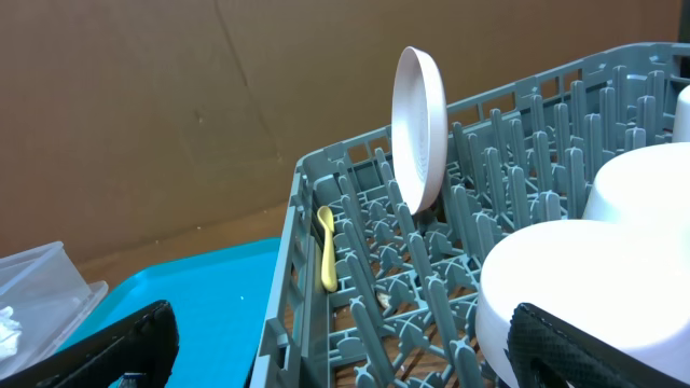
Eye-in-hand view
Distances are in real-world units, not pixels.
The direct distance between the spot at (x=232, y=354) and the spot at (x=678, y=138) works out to 44.4 cm.
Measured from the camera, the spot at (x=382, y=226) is 40.8 cm away.
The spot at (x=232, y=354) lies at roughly 35.2 cm from the camera.
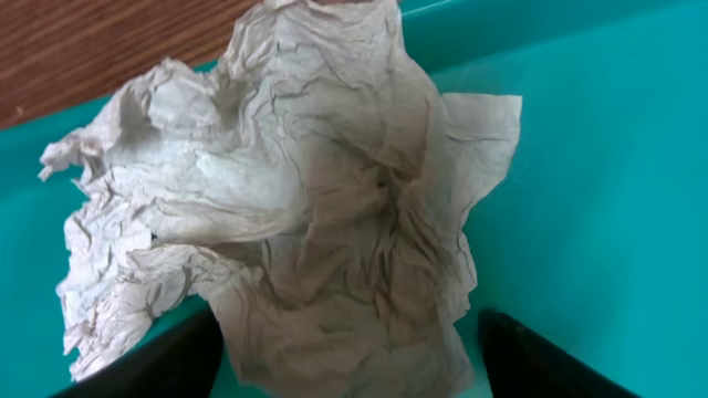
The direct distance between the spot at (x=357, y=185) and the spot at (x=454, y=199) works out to 2.4 cm.
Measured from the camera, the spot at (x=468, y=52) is 9.4 cm away.
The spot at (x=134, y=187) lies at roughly 9.4 cm from the camera.
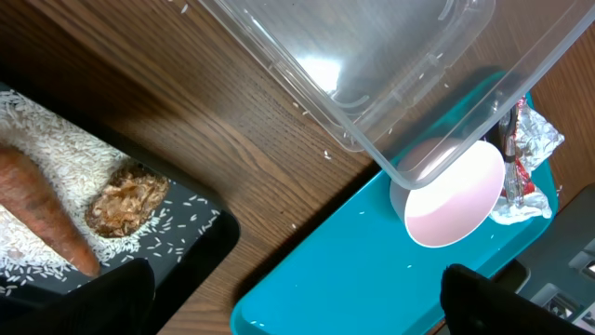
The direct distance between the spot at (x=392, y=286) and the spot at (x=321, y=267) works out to 12.5 cm.
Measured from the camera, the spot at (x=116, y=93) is 21.1 cm away.
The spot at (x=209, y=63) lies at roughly 22.2 cm from the camera.
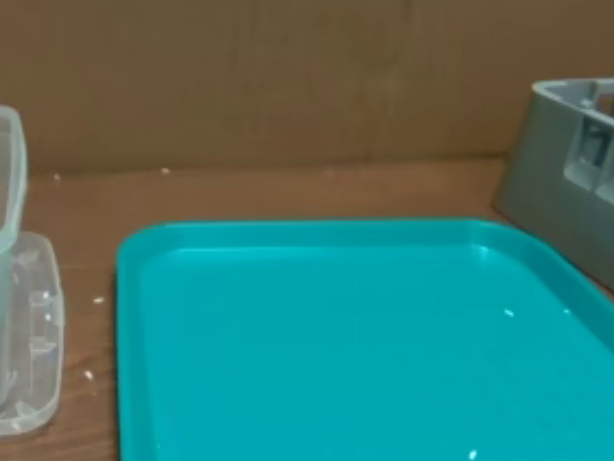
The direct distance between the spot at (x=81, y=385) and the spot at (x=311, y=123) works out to 36.5 cm.
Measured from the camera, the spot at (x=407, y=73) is 66.1 cm away.
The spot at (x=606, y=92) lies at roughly 63.1 cm from the camera.
